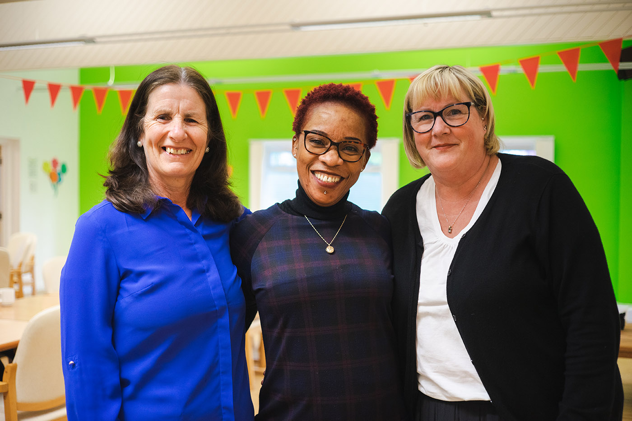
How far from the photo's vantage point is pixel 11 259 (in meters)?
6.89

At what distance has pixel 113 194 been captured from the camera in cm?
142

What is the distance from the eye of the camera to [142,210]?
55.2 inches

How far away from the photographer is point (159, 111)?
148 centimetres

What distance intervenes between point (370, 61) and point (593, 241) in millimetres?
6373

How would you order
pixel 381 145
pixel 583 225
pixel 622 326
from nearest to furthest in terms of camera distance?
1. pixel 583 225
2. pixel 622 326
3. pixel 381 145

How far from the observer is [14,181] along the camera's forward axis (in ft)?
26.0

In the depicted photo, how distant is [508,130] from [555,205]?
5.70 m

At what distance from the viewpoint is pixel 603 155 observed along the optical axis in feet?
20.9

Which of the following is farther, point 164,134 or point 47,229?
point 47,229

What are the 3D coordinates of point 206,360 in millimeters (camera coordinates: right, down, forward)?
(-297, 406, 1394)

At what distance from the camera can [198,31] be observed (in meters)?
5.46

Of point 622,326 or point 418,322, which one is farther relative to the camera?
point 622,326

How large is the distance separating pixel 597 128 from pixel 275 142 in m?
4.24

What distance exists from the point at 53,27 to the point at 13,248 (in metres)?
3.08

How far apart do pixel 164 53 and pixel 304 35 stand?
158 cm

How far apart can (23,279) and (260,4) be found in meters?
5.62

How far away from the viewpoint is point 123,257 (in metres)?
1.34

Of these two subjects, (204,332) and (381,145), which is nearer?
(204,332)

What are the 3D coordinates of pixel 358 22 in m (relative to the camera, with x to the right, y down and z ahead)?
(0.37, -1.65, 4.50)

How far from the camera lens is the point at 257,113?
7.66 metres

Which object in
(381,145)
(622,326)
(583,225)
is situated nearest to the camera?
(583,225)

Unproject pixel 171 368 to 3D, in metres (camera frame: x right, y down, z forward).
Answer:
(-0.38, 0.42, 1.36)
